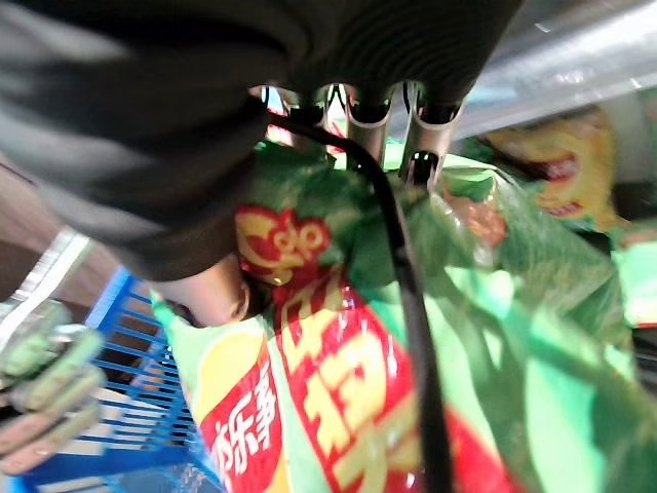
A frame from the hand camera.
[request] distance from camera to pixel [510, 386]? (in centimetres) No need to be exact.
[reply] 8 cm
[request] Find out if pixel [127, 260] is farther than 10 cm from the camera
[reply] No
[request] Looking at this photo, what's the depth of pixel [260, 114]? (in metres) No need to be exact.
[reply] 0.07 m
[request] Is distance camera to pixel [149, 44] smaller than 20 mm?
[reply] No
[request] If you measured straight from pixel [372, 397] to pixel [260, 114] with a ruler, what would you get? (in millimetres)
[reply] 76 mm
